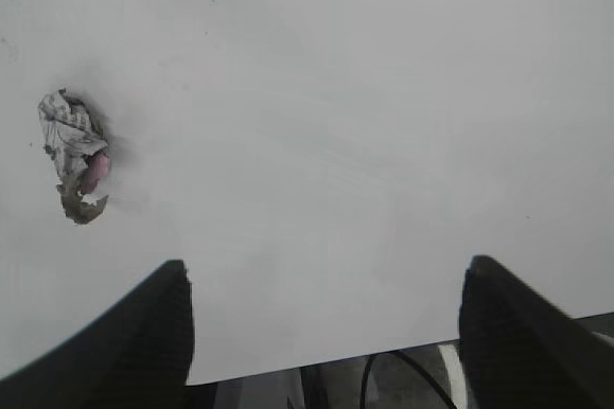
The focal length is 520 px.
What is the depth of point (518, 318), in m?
0.090
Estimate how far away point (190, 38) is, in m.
0.281
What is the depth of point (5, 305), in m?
0.302
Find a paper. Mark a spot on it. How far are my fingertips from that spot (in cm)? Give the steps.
Where the fingertips would meet: pixel (324, 274), depth ≈ 12.1 cm
Paper: pixel (76, 146), depth ≈ 27.3 cm
Ahead = object depth - fingertip depth = 27.3 - 12.1 = 15.2 cm
Right of the fingertips ≈ -13.1 cm
Down from the fingertips ≈ -3.5 cm
Total distance = sqrt(ahead^2 + right^2 + down^2) = sqrt(15.2^2 + (-13.1)^2 + (-3.5)^2) = 20.4 cm
